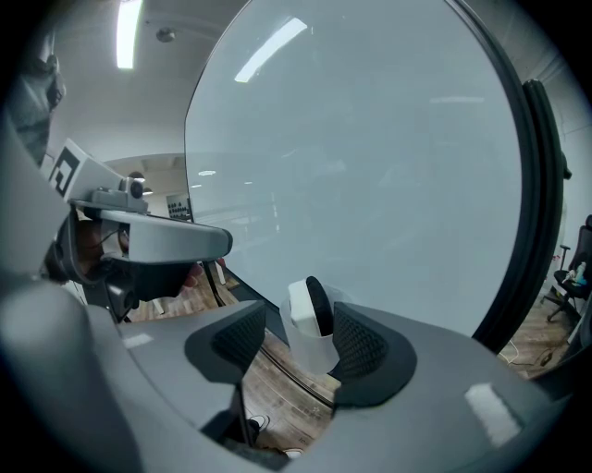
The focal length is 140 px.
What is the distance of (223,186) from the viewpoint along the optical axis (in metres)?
0.33

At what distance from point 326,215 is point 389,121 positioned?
109 mm

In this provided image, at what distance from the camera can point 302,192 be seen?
167 mm

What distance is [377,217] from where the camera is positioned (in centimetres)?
11.5

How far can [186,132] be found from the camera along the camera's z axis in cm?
62.3

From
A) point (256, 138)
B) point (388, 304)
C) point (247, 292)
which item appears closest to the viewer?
point (388, 304)

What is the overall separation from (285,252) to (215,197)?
1.095 ft

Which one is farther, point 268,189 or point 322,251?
point 268,189

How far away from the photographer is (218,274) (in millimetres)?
1782

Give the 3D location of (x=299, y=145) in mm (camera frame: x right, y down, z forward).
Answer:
(1, -106, 149)

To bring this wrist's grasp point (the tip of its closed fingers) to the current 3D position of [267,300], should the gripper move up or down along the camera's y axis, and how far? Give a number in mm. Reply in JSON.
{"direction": "down", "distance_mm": 102}

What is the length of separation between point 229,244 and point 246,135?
0.22m

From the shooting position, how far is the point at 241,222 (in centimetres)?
30.0

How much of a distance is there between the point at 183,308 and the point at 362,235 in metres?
2.19

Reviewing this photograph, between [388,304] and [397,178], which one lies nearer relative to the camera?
[397,178]

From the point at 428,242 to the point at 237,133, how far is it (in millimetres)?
342

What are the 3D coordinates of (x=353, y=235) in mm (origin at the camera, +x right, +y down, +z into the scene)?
(56, 0, 136)

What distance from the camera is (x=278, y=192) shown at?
0.641 feet

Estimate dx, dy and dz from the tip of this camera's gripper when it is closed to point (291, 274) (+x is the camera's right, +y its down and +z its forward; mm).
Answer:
(-3, 12, 117)

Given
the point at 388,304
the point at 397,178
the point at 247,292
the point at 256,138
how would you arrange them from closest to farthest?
the point at 397,178 < the point at 388,304 < the point at 256,138 < the point at 247,292

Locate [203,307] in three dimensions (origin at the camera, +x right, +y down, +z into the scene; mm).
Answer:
(-1147, 883, 1405)

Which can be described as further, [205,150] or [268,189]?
[205,150]

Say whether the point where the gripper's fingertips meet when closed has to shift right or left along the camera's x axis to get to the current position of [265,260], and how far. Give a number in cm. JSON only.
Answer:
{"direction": "left", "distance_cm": 5.6}

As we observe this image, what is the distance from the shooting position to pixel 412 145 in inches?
3.10

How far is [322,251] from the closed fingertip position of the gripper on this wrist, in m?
0.08

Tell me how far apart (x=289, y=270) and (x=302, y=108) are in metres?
0.23

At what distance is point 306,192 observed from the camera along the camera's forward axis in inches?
6.39
